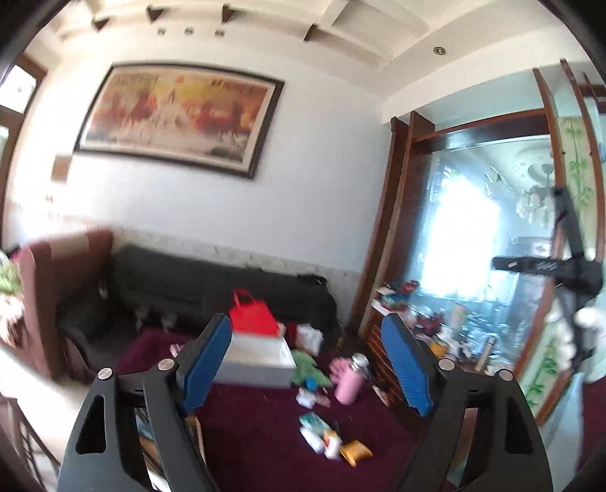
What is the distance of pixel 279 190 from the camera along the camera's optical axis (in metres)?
1.837

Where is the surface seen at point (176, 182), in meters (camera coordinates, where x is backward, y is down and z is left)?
(-1.568, -0.582, 1.006)

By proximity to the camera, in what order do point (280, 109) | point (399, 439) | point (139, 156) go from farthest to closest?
point (280, 109), point (139, 156), point (399, 439)

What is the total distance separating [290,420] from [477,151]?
1867 mm

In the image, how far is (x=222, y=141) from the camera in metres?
1.610

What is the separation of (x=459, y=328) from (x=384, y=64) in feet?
7.281

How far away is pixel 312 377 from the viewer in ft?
2.505

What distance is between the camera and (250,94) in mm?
1594

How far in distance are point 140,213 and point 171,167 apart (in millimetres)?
449

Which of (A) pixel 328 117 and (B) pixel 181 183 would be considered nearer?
(B) pixel 181 183

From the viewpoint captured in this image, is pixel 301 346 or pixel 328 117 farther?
pixel 328 117

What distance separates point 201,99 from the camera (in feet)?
4.850

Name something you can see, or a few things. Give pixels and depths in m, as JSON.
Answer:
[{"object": "pink bottle", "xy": [350, 382], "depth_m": 0.663}, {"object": "framed painting", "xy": [178, 117], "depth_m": 1.452}, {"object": "black sofa", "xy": [212, 288], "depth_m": 1.558}, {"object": "red bag", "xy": [252, 318], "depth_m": 1.403}, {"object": "green cloth", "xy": [309, 369], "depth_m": 0.804}]

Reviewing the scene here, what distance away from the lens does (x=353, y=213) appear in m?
2.072

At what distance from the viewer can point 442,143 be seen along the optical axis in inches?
55.65

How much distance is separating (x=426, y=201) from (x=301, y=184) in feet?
3.425

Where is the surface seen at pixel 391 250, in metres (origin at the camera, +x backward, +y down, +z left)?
(-1.700, -0.044, -0.664)

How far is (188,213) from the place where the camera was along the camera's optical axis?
1.647 meters
